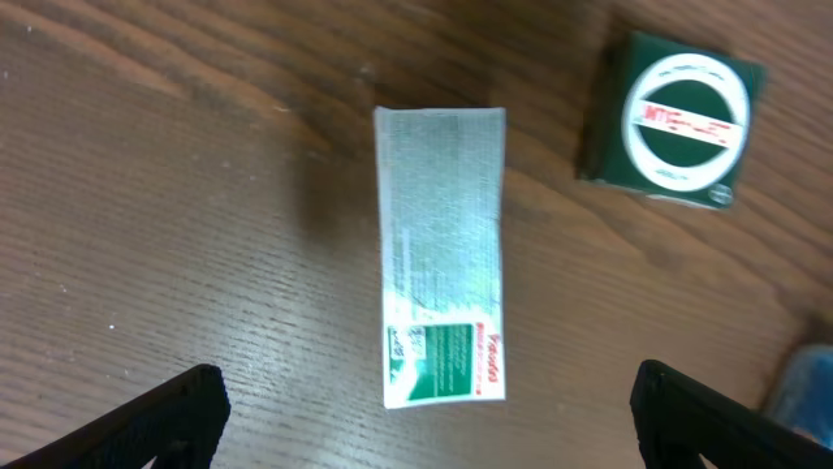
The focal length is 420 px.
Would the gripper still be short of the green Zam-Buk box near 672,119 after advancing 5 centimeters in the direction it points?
Yes.
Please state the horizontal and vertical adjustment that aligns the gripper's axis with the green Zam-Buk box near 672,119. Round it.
Right: 11 centimeters and up: 4 centimeters.
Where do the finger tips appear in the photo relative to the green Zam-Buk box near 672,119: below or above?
Below.
